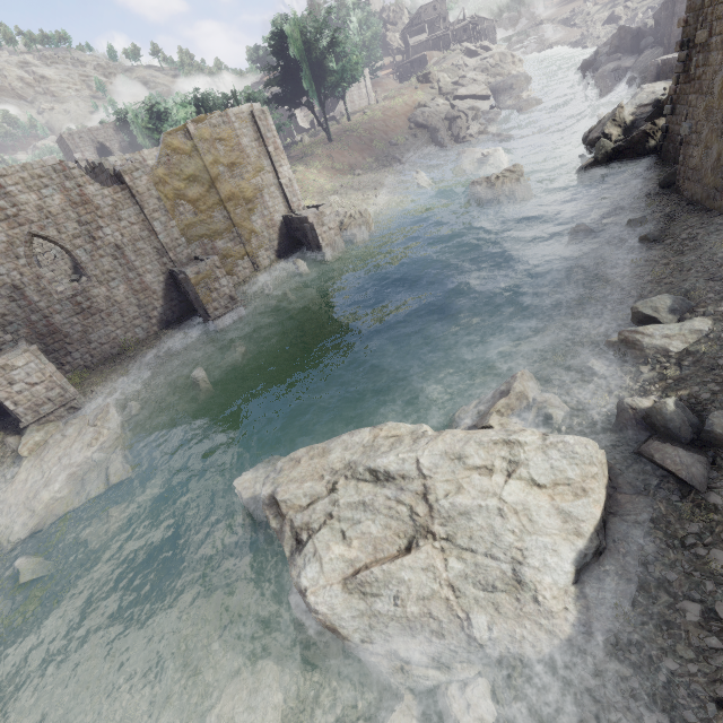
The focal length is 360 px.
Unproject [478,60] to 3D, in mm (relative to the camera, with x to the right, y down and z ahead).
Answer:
(20761, -53456, 64188)

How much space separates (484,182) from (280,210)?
588 inches

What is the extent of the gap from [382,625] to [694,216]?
17.3m

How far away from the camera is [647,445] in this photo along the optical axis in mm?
7395

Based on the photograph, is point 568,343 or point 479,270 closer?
point 568,343

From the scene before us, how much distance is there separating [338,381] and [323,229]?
46.1ft

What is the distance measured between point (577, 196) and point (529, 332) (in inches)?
513

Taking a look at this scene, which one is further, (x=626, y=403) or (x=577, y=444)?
(x=626, y=403)

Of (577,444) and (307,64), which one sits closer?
(577,444)

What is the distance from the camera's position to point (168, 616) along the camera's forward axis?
10008 millimetres

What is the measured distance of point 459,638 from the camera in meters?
6.48

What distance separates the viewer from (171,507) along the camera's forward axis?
12969 mm

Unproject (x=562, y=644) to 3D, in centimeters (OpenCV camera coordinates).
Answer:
(333, 470, 601)

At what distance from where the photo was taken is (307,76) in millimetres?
39062

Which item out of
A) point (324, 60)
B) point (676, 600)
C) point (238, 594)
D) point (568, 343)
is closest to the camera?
point (676, 600)

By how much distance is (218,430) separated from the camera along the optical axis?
15469 mm

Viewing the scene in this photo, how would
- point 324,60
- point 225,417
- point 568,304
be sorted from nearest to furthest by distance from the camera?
point 568,304, point 225,417, point 324,60

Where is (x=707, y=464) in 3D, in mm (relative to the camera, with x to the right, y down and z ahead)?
(6540, 1952, 6828)

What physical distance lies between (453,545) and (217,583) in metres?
7.44

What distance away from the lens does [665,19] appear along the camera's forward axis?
35.4 m

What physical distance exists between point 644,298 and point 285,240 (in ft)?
75.8

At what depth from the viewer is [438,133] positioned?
162 ft

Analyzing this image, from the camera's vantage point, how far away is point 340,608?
6.81 metres
